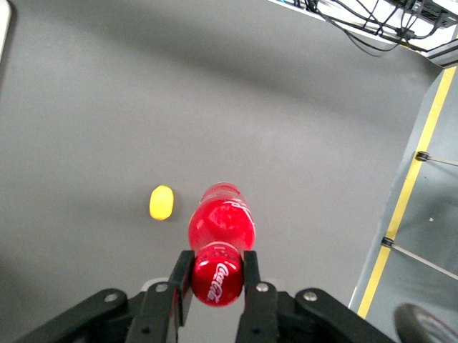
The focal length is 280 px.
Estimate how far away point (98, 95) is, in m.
0.63
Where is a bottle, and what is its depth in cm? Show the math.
Location: (222, 232)
Endpoints: (189, 244), (253, 244)
Span in the image = 253 - 189 = 64 px
Real span ~ 4.4 cm
Depth = focal length * real span / span in the image = 280 * 4.4 / 64 = 19.2 cm
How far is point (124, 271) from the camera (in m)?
0.68
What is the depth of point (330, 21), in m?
0.65
